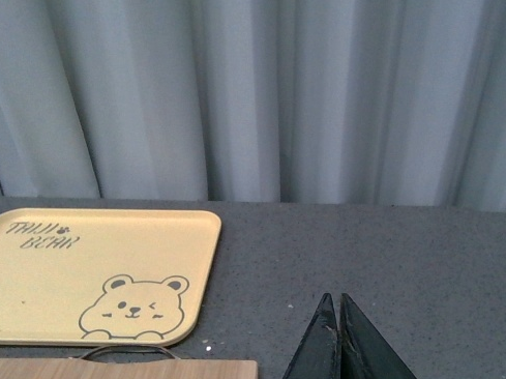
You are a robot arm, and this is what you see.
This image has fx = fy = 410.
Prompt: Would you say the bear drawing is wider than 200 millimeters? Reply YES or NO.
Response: NO

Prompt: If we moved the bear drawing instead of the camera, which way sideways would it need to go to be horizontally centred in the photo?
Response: Right

